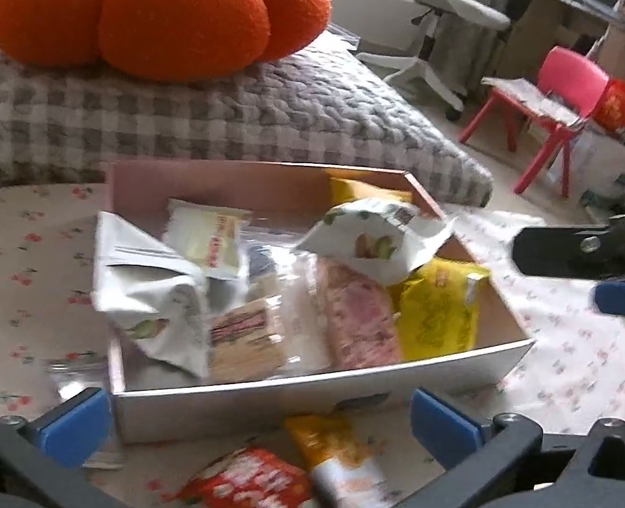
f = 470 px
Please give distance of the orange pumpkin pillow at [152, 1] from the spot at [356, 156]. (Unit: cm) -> I get 23.0 cm.
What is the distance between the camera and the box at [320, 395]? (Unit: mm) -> That's 218 mm.
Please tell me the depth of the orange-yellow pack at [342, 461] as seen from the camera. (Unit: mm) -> Looks like 199 mm.
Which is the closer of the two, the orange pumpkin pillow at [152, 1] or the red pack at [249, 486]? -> Looks like the red pack.
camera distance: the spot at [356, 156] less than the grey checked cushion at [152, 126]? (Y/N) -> N.
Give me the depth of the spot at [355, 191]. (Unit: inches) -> Roughly 13.6 in.
